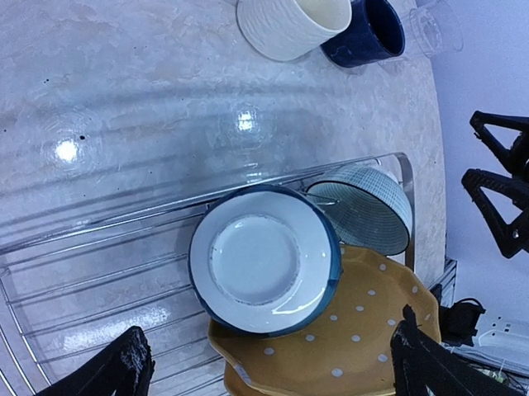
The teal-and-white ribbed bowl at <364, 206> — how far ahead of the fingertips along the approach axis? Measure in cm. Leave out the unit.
18.9

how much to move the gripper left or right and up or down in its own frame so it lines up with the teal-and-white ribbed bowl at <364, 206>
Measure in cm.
10.0 right, 4.5 down

